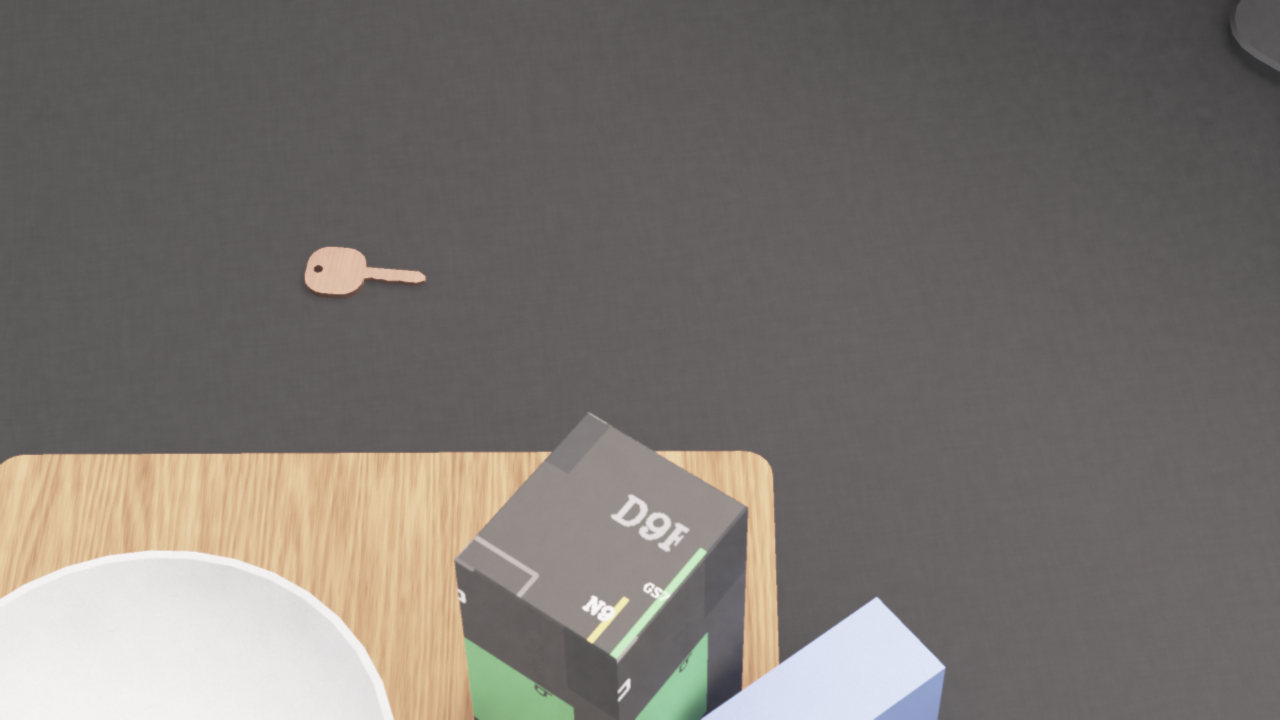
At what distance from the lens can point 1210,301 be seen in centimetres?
108.6

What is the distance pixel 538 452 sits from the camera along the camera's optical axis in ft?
3.430

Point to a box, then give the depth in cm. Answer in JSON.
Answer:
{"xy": [606, 589], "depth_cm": 85.4}

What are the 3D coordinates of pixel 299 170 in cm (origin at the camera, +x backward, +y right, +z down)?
(-113.4, -14.2, -7.9)

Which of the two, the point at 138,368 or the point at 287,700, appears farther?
the point at 138,368

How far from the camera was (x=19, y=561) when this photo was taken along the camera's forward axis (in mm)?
1019

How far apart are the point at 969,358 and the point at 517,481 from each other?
186 mm

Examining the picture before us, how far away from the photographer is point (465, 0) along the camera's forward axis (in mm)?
1191

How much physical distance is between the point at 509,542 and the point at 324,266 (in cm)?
26.7

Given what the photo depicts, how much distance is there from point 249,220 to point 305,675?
0.762 ft

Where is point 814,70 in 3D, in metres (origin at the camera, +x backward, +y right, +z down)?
(-1.164, 0.075, -0.124)

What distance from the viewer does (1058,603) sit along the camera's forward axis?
1.003m

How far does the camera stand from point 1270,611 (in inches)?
39.36

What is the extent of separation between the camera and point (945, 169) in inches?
44.47

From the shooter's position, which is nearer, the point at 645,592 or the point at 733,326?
the point at 645,592

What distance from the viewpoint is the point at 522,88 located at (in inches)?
45.66

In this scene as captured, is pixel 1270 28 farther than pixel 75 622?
Yes

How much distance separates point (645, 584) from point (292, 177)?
34.6cm
